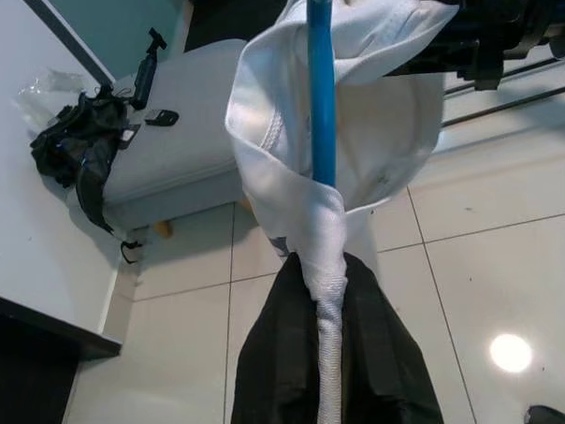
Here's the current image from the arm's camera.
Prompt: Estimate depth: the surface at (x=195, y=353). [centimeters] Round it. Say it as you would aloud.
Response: One hundred centimetres.

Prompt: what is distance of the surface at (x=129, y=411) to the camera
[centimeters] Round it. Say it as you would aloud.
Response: Ninety-six centimetres.

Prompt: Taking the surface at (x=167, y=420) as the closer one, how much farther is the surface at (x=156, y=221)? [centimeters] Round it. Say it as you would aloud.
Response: Nineteen centimetres.

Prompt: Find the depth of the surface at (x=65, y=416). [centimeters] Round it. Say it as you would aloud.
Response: One hundred centimetres.

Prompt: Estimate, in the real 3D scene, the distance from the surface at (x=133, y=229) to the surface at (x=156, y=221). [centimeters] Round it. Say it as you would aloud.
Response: Thirteen centimetres.

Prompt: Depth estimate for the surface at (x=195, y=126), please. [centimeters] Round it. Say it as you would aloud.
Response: Ninety-five centimetres.

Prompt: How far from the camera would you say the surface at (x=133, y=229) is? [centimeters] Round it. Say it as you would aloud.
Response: One hundred eighteen centimetres.

